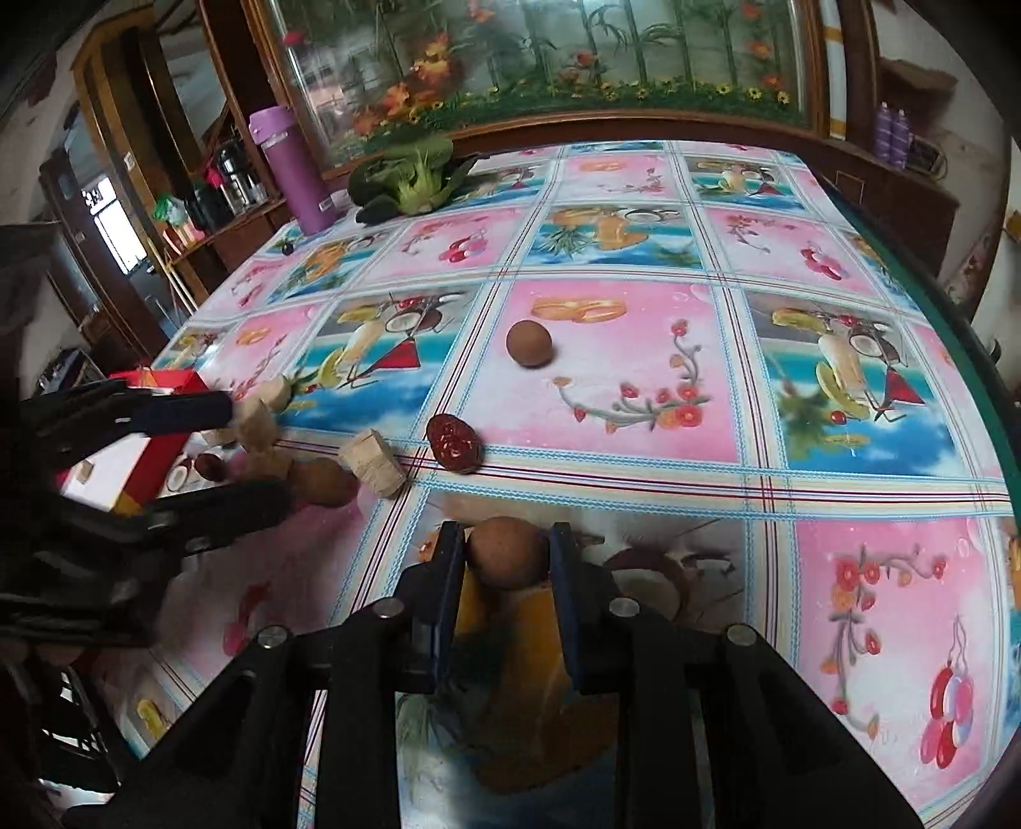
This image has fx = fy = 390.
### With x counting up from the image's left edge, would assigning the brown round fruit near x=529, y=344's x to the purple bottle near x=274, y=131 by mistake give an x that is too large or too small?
Too large.

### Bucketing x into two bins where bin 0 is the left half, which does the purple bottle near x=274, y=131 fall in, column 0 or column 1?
Column 0.

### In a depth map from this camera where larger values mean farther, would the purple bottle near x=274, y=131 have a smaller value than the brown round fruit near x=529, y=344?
No.

